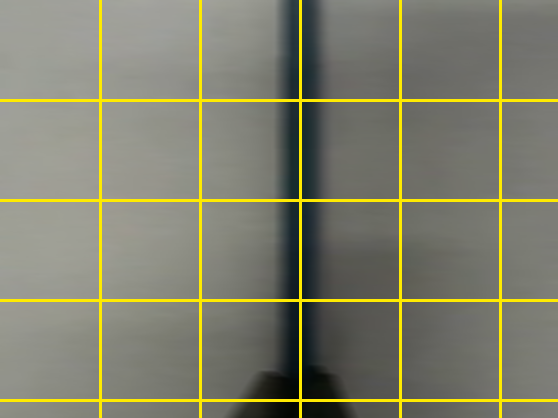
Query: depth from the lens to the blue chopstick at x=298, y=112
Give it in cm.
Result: 13.4 cm
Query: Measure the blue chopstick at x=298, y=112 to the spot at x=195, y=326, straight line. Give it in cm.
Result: 4.8 cm
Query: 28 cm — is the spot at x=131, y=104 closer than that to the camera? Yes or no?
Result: Yes
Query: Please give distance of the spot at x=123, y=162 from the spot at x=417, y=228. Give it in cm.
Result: 5.6 cm
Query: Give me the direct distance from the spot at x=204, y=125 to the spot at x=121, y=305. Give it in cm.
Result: 4.1 cm
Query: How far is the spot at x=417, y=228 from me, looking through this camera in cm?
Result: 13.8 cm
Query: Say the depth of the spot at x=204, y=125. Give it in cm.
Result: 13.8 cm
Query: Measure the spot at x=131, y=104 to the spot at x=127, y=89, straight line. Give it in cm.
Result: 0.3 cm
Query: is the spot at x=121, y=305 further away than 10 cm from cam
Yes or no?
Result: Yes
